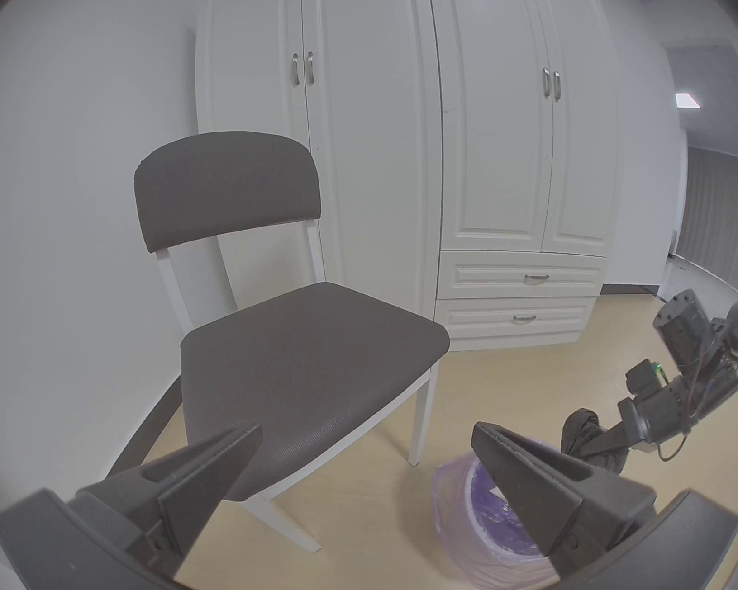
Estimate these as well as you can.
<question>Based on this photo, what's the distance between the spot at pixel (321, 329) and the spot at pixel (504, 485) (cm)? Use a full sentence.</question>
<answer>The straight-line distance between the spot at pixel (321, 329) and the spot at pixel (504, 485) is 34.3 cm.</answer>
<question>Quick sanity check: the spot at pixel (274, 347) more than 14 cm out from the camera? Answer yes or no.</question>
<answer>yes</answer>
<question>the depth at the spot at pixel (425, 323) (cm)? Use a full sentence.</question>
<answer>In camera coordinates, the spot at pixel (425, 323) has a depth of 38.0 cm.</answer>
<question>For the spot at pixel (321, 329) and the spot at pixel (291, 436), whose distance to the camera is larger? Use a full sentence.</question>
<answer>In terms of distance to the camera, between the spot at pixel (321, 329) and the spot at pixel (291, 436) the larger belongs to the spot at pixel (321, 329).</answer>
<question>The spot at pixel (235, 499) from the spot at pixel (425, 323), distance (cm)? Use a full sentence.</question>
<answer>As the crow flies, the spot at pixel (235, 499) to the spot at pixel (425, 323) is 34.5 cm.</answer>
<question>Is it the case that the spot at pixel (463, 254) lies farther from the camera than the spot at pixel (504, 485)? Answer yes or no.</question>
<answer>yes</answer>
